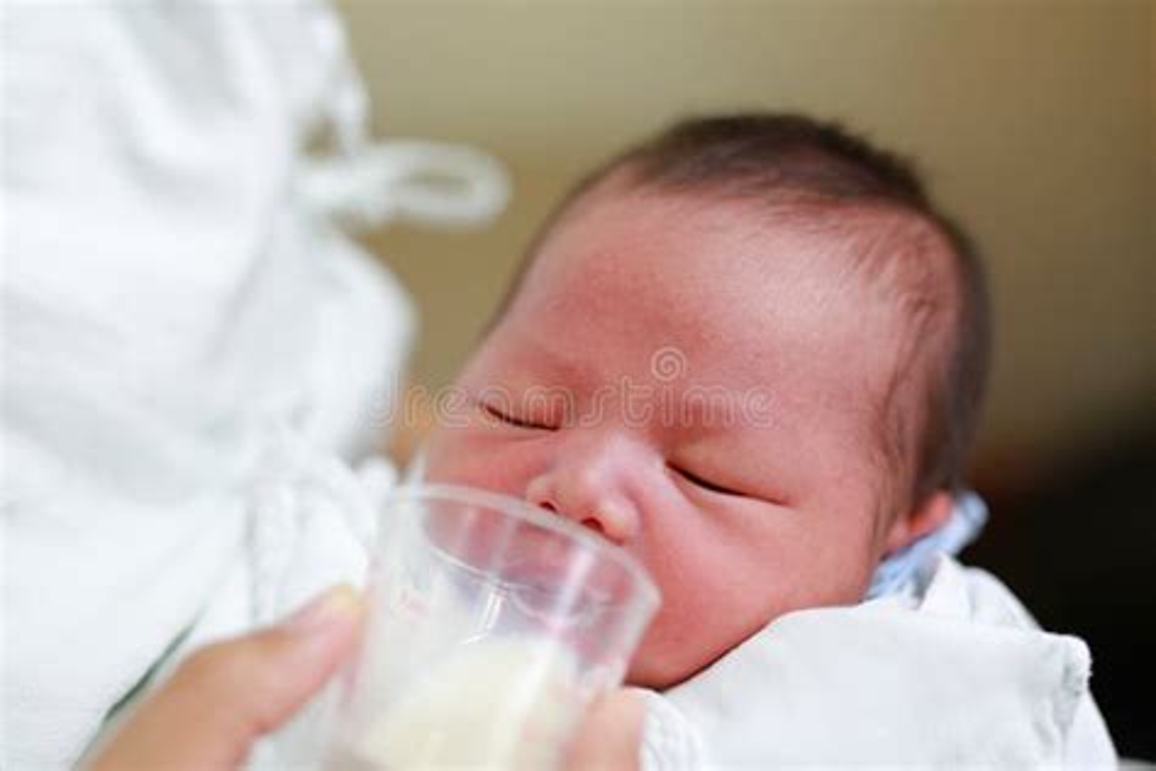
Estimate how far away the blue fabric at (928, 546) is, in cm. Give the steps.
Opposite edges: (868, 599), (983, 500)
Physical size ≈ 3.7 cm
Size in pixels = √((983 − 868)² + (599 − 500)²) = 152 px
Focal length ≈ 1410 px
Distance = focal length × physical size / size in pixels = 1410 × 3.7 / 152 = 34.3 cm
